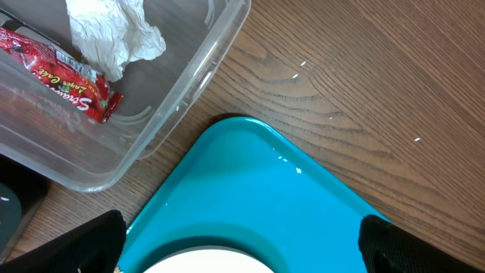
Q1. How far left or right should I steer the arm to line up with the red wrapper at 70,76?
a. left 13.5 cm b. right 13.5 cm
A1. a

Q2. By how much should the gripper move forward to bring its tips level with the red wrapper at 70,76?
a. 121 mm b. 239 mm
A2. a

